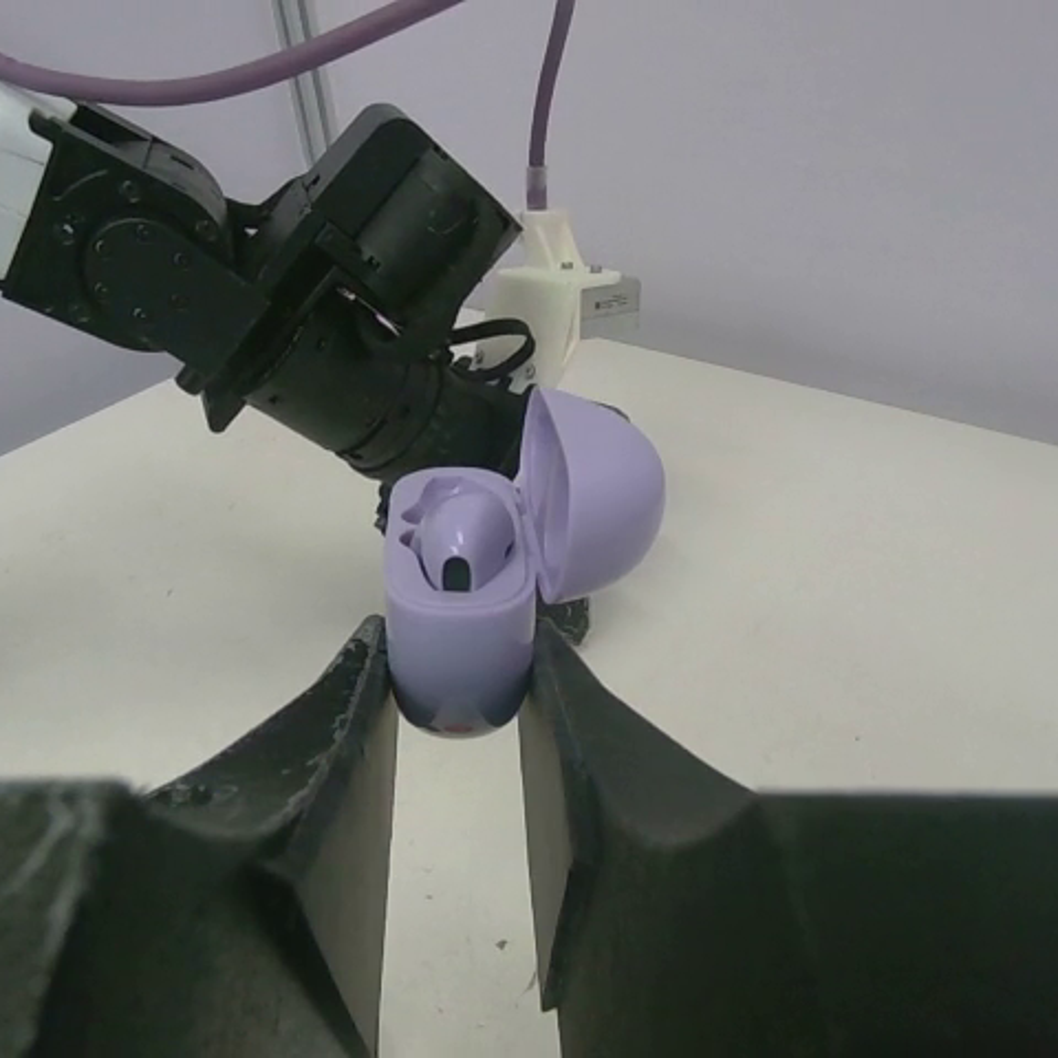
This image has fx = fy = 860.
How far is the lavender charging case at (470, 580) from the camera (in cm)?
11.6
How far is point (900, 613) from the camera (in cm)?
43.2
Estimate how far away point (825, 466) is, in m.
0.548
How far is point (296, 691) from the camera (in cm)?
43.8
